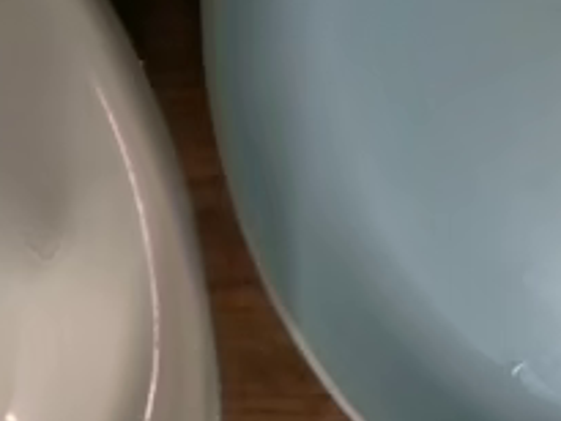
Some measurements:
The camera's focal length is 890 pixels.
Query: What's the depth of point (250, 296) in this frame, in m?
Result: about 0.149 m
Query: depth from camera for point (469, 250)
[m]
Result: about 0.137 m
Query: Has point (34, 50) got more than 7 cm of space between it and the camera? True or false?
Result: true
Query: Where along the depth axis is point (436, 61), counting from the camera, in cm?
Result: about 12.7 cm
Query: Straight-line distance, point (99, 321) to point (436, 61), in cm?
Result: about 6.5 cm
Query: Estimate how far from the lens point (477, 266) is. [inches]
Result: about 5.4 in
